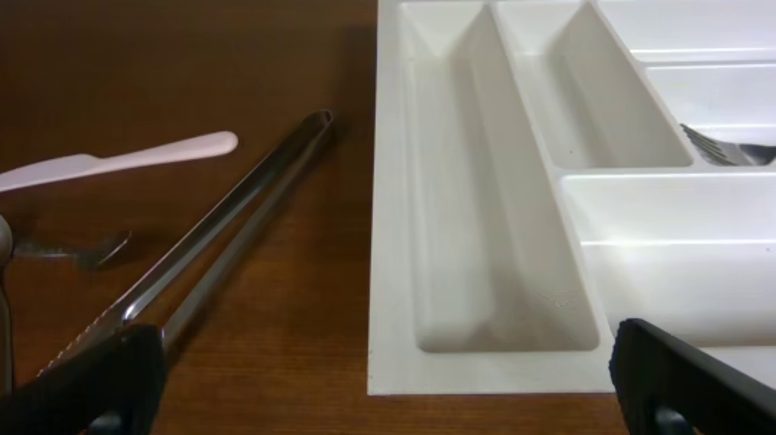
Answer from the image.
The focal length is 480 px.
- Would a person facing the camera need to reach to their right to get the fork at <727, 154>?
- No.
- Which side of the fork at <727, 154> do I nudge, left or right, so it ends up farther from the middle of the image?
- Left.
